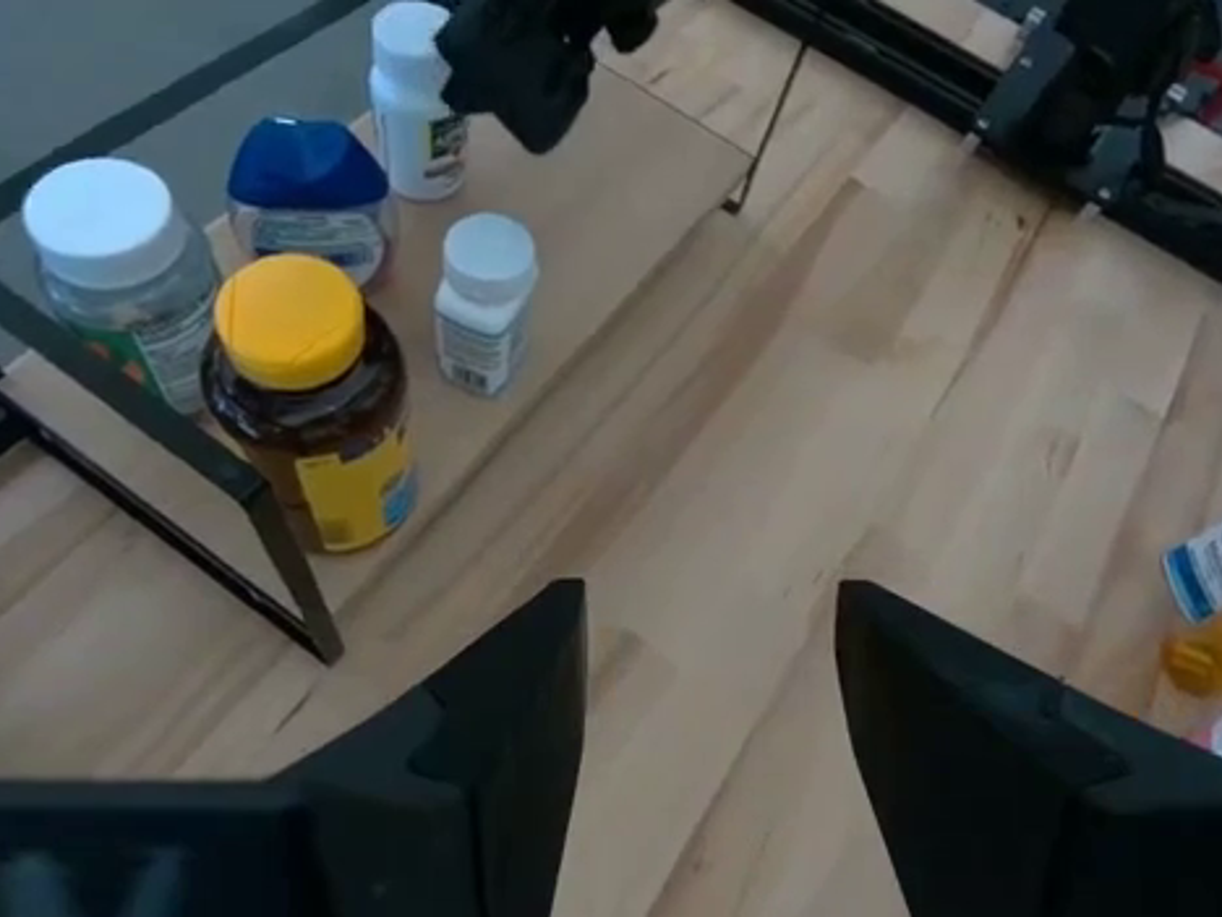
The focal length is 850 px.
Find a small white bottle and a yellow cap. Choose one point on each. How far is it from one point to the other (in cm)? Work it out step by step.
Small white bottle: at (489, 278), depth ~ 36.9 cm
Yellow cap: at (291, 304), depth ~ 28.1 cm
Difference in the image plane ~ 5.8 cm
Depth difference = 36.9 - 28.1 = 8.8 cm
Straight-line distance = sqrt(difference in the image plane**2 + depth difference**2) = sqrt(5.8**2 + 8.8**2) = 10.5 cm
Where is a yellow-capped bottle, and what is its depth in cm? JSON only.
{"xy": [304, 367], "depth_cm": 27.9}
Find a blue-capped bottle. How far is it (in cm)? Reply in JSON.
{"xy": [309, 181], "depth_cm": 37.2}
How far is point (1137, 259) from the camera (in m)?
0.661
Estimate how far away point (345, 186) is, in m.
0.382
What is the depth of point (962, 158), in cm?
67.7
